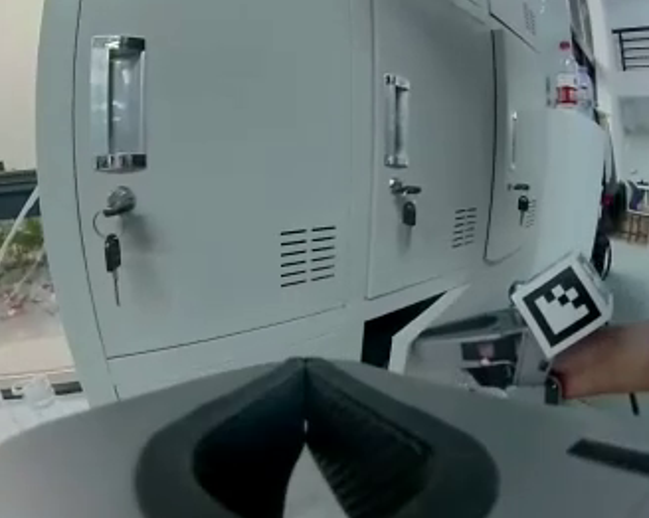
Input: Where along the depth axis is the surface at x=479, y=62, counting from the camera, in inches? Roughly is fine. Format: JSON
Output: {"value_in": 16}
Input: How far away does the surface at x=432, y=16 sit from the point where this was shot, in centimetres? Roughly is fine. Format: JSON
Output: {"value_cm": 32}
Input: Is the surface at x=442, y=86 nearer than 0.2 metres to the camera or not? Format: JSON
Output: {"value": false}
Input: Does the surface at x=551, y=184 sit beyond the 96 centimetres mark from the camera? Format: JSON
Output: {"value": false}
